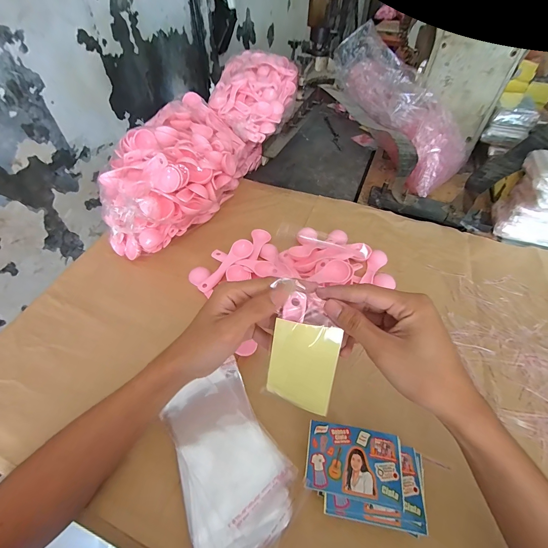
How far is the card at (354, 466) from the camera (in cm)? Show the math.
Edge pixels: (306, 455), (401, 474)
Actual span: about 9.6 cm
Span in pixels = sqrt((401 - 306)^2 + (474 - 455)^2) = 97 px
Focal length: about 290 px
Depth = focal length * actual span / span in pixels = 290 * 9.6 / 97 = 28.7 cm
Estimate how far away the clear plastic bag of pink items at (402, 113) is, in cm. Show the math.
Edge pixels: (350, 34), (448, 180)
Actual span: about 39.0 cm
Span in pixels = sqrt((448 - 350)^2 + (180 - 34)^2) = 176 px
Depth = focal length * actual span / span in pixels = 290 * 39.0 / 176 = 64.3 cm
